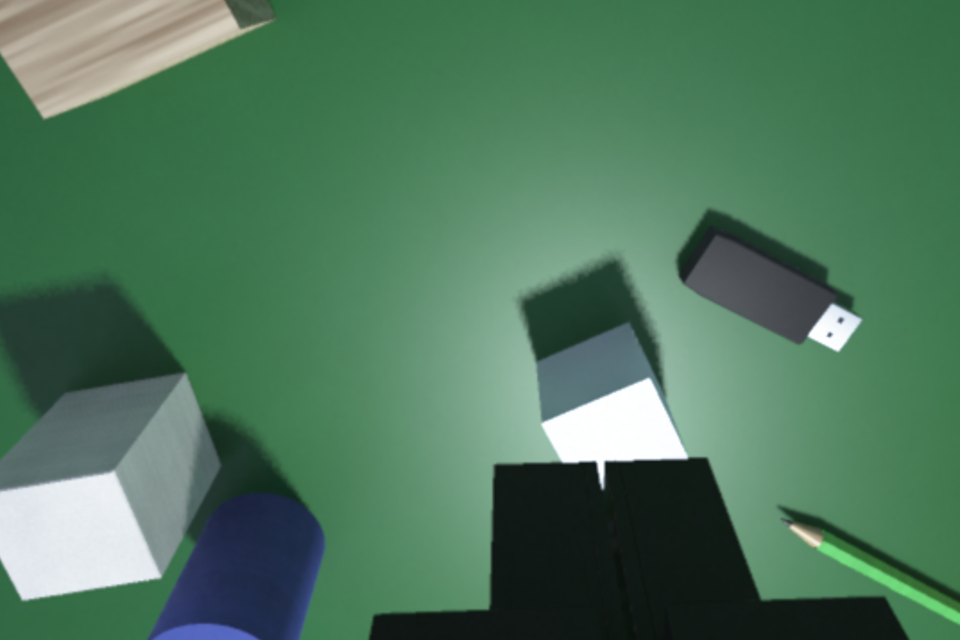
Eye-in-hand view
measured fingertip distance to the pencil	210 millimetres.
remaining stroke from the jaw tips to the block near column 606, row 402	82 millimetres.
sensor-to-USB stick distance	206 millimetres.
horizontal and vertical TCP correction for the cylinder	Left: 85 millimetres, down: 96 millimetres.
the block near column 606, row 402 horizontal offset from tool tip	Right: 13 millimetres.
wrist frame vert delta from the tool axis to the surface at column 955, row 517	Down: 114 millimetres.
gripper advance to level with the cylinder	76 millimetres.
